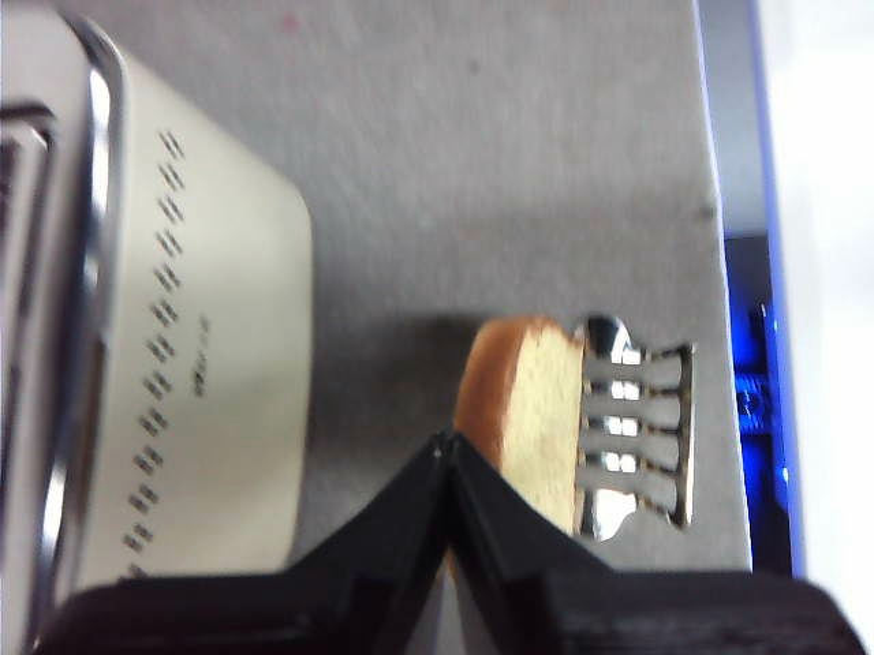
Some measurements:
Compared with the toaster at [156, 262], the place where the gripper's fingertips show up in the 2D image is lower.
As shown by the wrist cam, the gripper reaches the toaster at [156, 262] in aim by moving up.
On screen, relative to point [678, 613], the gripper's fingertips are higher.
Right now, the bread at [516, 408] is 3.6 inches from the gripper tips.
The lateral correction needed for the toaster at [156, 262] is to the left.
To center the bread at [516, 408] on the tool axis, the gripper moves 0.9 inches right and 1.1 inches down.
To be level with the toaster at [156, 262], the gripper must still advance 4.5 inches.
